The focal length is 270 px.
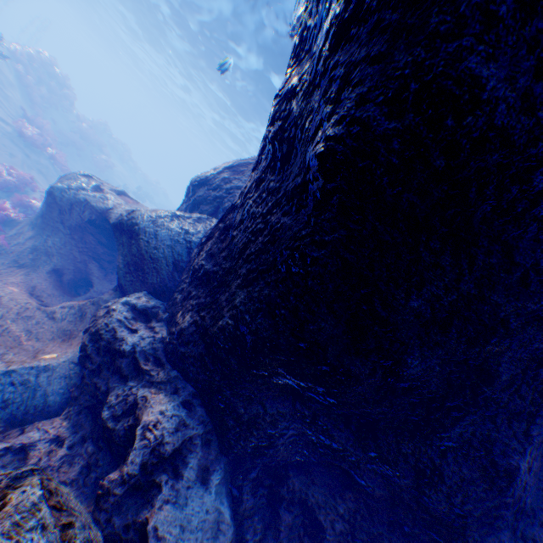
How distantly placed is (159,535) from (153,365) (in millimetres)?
1609

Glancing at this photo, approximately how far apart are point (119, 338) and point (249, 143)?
3320cm

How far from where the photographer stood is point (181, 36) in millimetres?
21656

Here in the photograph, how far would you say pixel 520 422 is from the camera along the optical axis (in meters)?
2.05

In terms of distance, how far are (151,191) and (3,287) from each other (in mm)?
35366

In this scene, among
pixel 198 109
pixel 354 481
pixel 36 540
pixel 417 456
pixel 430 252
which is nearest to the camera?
pixel 36 540

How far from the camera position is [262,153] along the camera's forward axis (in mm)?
2764

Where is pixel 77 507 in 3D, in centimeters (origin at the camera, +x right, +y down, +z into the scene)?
(-103, 126, 144)

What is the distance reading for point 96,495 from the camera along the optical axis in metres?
2.75

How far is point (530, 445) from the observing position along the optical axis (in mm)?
2146

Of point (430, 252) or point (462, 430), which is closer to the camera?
point (430, 252)

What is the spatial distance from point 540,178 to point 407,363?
1338mm

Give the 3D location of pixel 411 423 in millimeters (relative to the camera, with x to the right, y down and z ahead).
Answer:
(1206, 1316, 2346)

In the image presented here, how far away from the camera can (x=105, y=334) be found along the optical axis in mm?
3465

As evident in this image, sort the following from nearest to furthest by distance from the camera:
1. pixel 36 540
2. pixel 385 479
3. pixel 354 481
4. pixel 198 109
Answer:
pixel 36 540 → pixel 385 479 → pixel 354 481 → pixel 198 109

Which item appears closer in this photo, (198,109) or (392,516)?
(392,516)

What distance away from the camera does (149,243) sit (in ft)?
15.7

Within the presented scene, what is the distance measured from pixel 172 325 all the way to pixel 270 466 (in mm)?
2199

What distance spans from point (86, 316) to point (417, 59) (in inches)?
233

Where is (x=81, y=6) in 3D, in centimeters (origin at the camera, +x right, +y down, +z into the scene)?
(-2641, -3693, 3781)

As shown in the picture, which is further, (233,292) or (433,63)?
(233,292)

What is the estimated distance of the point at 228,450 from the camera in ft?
10.6

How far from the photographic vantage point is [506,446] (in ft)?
7.03
